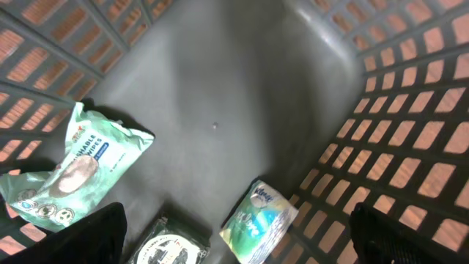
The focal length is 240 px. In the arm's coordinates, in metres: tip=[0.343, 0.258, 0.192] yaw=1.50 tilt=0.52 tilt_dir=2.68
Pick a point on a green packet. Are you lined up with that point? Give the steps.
Green packet: pixel (173, 245)
Going straight down, the gripper lands at: (202, 166)
Offset right in the image ≈ -0.029 m
Offset up in the image ≈ -0.075 m
Image right, in the arm's axes = (cos(yaw), sin(yaw)) = (cos(1.50), sin(1.50)) = (0.071, 0.997)
Image up, in the arm's axes = (-sin(yaw), cos(yaw)) = (-0.997, 0.071)
Move = offset right × image right + offset up × image up = -0.029 × (0.071, 0.997) + (-0.075) × (-0.997, 0.071) = (0.073, -0.034) m
Goal = tip + move = (0.343, 0.258) + (0.073, -0.034) = (0.416, 0.224) m
Length of the move = √(0.073² + (-0.034)²) = 0.081 m
Lined up (within 0.02 m)? 0.081 ≥ 0.02, so no
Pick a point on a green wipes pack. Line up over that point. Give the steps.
Green wipes pack: pixel (53, 197)
Going straight down, the gripper lands at: (202, 166)
Offset right in the image ≈ -0.129 m
Offset up in the image ≈ -0.020 m
Image right, in the arm's axes = (cos(yaw), sin(yaw)) = (cos(1.50), sin(1.50)) = (0.071, 0.997)
Image up, in the arm's axes = (-sin(yaw), cos(yaw)) = (-0.997, 0.071)
Move = offset right × image right + offset up × image up = -0.129 × (0.071, 0.997) + (-0.020) × (-0.997, 0.071) = (0.011, -0.130) m
Goal = tip + move = (0.343, 0.258) + (0.011, -0.130) = (0.354, 0.128) m
Length of the move = √(0.011² + (-0.130)²) = 0.130 m
Lined up already (within 0.02 m)? 0.130 ≥ 0.02, so no
